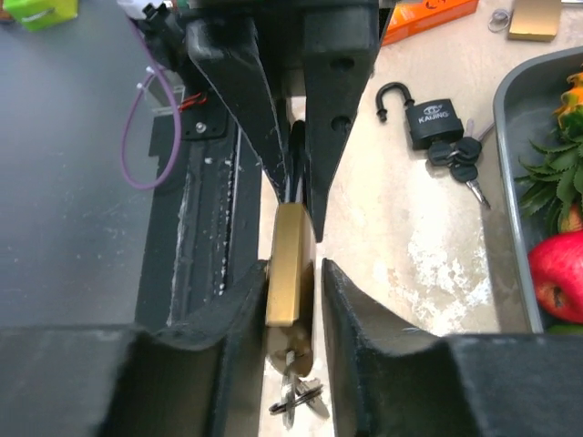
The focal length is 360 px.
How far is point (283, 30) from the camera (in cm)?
11.5
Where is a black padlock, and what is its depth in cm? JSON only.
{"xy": [433, 123], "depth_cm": 39.6}
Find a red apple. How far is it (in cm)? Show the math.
Position in the image: (560, 273)
Edge pixels: (555, 235), (555, 317)
Size in pixels = 317 - 235 = 82 px
Actual size: about 7.0 cm
Depth = focal length * actual size / size in pixels = 360 * 7.0 / 82 = 30.7 cm
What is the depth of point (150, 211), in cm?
47.2
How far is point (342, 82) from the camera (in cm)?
11.9
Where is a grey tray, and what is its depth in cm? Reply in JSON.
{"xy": [521, 244], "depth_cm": 30.5}
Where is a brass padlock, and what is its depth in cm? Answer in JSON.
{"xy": [290, 264], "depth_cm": 11.8}
